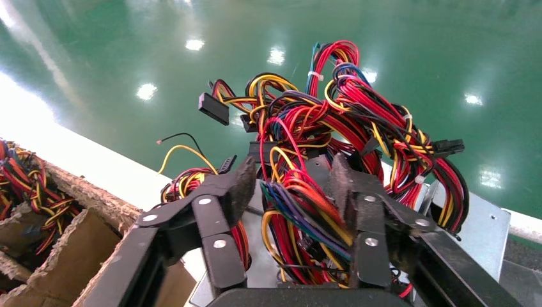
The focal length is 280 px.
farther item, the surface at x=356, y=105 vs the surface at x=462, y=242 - The surface at x=462, y=242.
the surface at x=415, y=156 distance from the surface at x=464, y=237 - 94mm.
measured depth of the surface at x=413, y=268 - 103mm.
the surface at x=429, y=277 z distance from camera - 94mm.
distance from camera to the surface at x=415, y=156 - 195mm.
